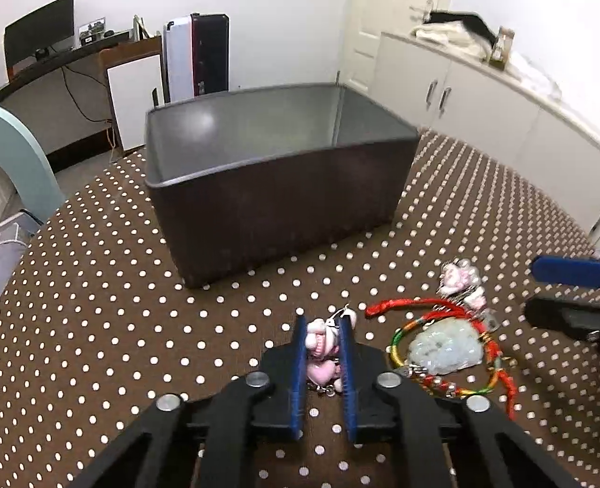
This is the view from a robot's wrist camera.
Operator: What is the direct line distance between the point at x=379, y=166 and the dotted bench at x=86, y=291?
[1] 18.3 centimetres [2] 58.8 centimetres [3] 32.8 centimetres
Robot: 1
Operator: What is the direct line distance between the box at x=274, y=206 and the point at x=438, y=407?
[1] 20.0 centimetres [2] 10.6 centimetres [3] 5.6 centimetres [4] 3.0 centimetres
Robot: 2
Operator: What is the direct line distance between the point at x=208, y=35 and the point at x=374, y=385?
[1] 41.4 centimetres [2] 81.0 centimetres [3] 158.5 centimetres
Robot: 3
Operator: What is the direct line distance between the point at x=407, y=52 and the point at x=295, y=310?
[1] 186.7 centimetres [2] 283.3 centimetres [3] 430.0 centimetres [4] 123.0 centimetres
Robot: 4
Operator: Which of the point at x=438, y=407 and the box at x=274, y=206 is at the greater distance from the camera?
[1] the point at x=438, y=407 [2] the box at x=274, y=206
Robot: 2
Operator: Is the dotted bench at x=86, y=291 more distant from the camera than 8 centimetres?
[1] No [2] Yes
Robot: 2
